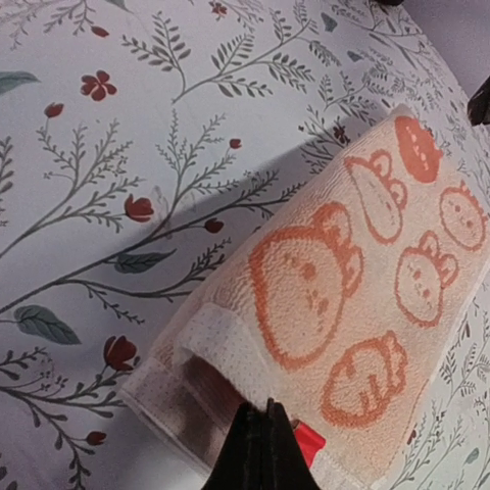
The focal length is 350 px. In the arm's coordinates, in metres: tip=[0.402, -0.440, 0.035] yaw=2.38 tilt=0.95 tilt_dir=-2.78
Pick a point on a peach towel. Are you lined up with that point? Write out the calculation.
Peach towel: at (330, 316)
Going straight down, the gripper lands at: (234, 410)
Error right in the image ≈ 0.040 m
Error up in the image ≈ 0.035 m
Image right, in the arm's axes = (cos(yaw), sin(yaw)) = (cos(2.38), sin(2.38)) = (-0.724, 0.690)
Image up, in the arm's axes = (-sin(yaw), cos(yaw)) = (-0.690, -0.724)
Move = error right × image right + error up × image up = 0.040 × (-0.724, 0.690) + 0.035 × (-0.690, -0.724) = (-0.053, 0.002) m
Target = tip + move = (0.402, -0.440) + (-0.053, 0.002) = (0.349, -0.438) m
Distance to move = √((-0.053)² + 0.002²) = 0.053 m
Lined up (within 0.02 m)? 0.053 ≥ 0.02, so no
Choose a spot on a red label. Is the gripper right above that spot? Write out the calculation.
Red label: at (309, 441)
Going straight down, the gripper lands at: (234, 410)
Error right in the image ≈ 0.030 m
Error up in the image ≈ -0.014 m
Image right, in the arm's axes = (cos(yaw), sin(yaw)) = (cos(2.38), sin(2.38)) = (-0.724, 0.690)
Image up, in the arm's axes = (-sin(yaw), cos(yaw)) = (-0.690, -0.724)
Move = error right × image right + error up × image up = 0.030 × (-0.724, 0.690) + (-0.014) × (-0.690, -0.724) = (-0.012, 0.031) m
Target = tip + move = (0.402, -0.440) + (-0.012, 0.031) = (0.390, -0.409) m
Distance to move = √((-0.012)² + 0.031²) = 0.033 m
Lined up (within 0.02 m)? 0.033 ≥ 0.02, so no
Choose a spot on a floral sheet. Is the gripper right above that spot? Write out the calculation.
Floral sheet: at (121, 138)
Going straight down, the gripper lands at: (234, 410)
Error right in the image ≈ -0.049 m
Error up in the image ≈ 0.100 m
Image right, in the arm's axes = (cos(yaw), sin(yaw)) = (cos(2.38), sin(2.38)) = (-0.724, 0.690)
Image up, in the arm's axes = (-sin(yaw), cos(yaw)) = (-0.690, -0.724)
Move = error right × image right + error up × image up = -0.049 × (-0.724, 0.690) + 0.100 × (-0.690, -0.724) = (-0.034, -0.106) m
Target = tip + move = (0.402, -0.440) + (-0.034, -0.106) = (0.368, -0.546) m
Distance to move = √((-0.034)² + (-0.106)²) = 0.111 m
Lined up (within 0.02 m)? 0.111 ≥ 0.02, so no
